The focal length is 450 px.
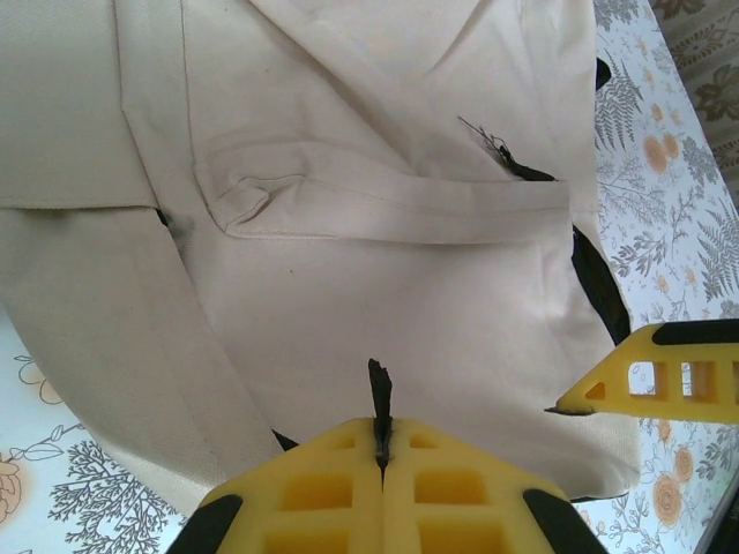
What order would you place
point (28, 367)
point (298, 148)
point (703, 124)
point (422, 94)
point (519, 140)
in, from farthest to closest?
point (703, 124) → point (519, 140) → point (422, 94) → point (298, 148) → point (28, 367)

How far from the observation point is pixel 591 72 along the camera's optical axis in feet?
1.140

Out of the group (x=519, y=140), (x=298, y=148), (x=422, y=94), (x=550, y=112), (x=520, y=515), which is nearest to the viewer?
(x=520, y=515)

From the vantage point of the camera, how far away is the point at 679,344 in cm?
11.8

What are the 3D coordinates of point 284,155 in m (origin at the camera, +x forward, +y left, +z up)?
(0.214, 0.042, 0.058)

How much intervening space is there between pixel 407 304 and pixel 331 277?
44 millimetres

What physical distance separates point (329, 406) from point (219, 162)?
0.408 feet

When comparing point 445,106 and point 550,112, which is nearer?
point 445,106

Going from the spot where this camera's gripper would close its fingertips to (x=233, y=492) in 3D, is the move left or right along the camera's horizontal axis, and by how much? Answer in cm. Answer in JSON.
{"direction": "left", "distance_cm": 2.2}

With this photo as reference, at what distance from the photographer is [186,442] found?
6.03 inches

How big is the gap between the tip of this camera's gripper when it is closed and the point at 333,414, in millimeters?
124

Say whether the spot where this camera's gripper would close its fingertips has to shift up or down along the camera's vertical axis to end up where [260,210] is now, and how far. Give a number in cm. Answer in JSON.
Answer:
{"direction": "up", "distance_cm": 6.5}

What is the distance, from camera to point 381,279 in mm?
233

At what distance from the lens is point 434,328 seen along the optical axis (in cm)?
24.0

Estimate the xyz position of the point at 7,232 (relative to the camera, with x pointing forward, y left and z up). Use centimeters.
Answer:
(15.5, 12.8, 1.6)

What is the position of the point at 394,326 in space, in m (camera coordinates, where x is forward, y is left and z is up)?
(0.232, -0.011, -0.025)

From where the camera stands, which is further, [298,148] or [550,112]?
[550,112]

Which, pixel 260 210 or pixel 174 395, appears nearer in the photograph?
pixel 174 395

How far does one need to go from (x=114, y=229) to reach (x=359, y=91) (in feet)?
0.462

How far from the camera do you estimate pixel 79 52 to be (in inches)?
7.21

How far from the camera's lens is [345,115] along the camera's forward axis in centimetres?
24.2

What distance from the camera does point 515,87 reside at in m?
0.297

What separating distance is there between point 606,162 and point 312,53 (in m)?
0.309

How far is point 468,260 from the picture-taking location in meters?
0.252

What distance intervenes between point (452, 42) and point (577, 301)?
0.571 feet

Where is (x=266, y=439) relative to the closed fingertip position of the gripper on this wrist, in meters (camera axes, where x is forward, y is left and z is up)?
(0.069, 0.041, -0.024)

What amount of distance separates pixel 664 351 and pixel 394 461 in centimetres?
8.8
